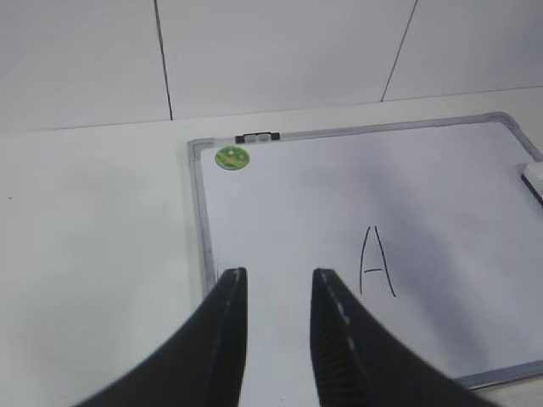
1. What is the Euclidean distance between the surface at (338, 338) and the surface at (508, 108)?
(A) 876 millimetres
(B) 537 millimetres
A
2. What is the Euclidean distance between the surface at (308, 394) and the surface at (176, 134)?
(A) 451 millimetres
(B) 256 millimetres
A
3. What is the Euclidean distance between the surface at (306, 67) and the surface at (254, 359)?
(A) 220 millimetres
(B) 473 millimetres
B
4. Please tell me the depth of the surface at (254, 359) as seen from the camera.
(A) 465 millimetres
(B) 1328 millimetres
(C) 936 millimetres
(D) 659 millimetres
A
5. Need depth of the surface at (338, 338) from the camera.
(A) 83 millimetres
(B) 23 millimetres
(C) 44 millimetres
A
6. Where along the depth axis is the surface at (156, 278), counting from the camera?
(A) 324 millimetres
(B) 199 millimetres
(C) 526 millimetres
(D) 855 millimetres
C
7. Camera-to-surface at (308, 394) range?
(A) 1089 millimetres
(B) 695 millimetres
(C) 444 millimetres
C
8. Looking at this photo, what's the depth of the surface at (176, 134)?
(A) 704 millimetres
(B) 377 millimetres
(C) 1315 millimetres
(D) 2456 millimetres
A
